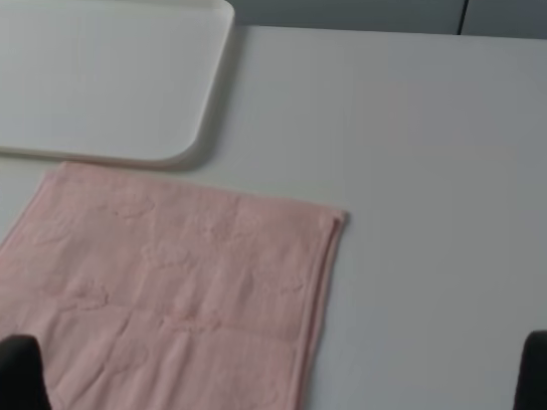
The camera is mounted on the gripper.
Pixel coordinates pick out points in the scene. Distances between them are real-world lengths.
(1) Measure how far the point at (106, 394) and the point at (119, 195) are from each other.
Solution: Approximately 16.6cm.
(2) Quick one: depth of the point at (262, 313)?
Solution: 42.2cm, roughly.
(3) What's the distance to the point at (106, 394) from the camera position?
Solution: About 38.3cm from the camera.
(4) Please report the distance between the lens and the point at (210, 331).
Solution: That's 41.2cm.
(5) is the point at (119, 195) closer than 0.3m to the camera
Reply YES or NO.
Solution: NO
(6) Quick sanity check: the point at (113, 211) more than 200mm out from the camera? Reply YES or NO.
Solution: YES
